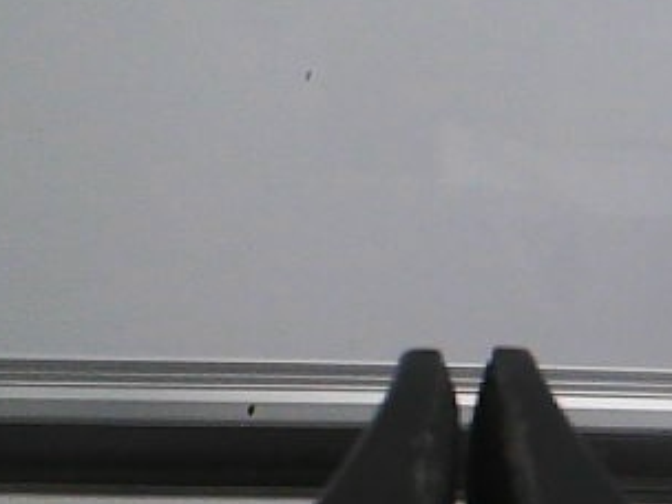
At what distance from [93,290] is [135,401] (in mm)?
35

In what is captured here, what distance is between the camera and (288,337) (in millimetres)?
308

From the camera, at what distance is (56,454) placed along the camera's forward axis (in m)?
0.335

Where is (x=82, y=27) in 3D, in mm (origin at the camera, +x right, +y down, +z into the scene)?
(-61, -54, 268)

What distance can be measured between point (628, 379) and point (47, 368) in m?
0.161

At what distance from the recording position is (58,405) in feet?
1.048

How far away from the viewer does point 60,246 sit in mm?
298

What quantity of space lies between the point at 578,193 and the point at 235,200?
89 mm

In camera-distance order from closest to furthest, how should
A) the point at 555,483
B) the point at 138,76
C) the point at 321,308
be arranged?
1. the point at 555,483
2. the point at 138,76
3. the point at 321,308

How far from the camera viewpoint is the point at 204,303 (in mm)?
304

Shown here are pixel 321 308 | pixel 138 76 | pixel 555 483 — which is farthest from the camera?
pixel 321 308

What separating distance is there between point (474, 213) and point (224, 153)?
0.066 m

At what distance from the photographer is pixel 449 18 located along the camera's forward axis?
0.854 feet

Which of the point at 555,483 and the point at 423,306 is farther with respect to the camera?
the point at 423,306

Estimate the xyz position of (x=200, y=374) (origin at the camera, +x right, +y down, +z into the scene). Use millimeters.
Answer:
(-37, 33, 317)

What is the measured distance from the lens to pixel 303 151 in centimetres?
28.0

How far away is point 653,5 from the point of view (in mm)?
255

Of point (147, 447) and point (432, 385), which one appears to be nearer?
point (432, 385)

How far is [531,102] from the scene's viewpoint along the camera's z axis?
0.269 m

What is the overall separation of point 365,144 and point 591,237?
0.066 meters

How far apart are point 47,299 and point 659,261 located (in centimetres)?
16.4

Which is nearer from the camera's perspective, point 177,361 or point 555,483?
point 555,483

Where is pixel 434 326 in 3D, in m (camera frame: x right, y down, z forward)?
(0.027, 0.020, 0.303)
